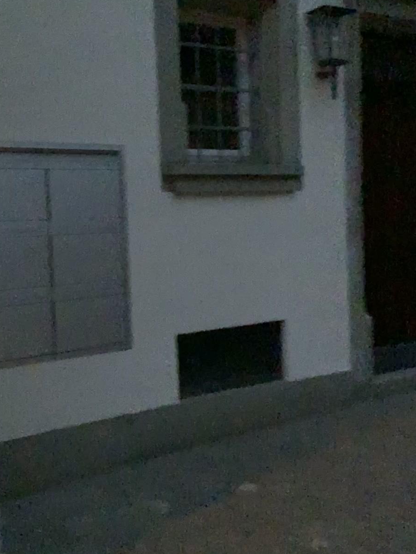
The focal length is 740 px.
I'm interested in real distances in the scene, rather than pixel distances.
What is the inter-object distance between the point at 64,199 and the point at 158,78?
86 cm

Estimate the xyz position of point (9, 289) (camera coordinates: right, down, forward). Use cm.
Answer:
(-91, 6, 333)

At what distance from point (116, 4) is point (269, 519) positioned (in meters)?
2.51

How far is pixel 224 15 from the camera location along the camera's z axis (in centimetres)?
428

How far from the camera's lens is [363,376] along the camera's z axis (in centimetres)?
473

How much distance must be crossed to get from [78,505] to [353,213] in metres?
2.44

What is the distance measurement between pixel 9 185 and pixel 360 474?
6.97 ft

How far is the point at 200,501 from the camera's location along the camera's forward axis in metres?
3.26

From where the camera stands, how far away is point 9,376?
11.0ft

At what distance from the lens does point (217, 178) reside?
13.0ft

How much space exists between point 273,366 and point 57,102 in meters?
2.01

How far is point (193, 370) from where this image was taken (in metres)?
4.08

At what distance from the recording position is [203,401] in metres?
4.06

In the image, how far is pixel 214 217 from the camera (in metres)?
4.05

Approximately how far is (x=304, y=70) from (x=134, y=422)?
2229 mm

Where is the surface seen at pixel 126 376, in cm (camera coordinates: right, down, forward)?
(-41, 51, 376)

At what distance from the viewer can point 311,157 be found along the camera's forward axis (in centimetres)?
448

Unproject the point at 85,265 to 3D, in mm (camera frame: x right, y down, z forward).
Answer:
(-598, -55, 3562)
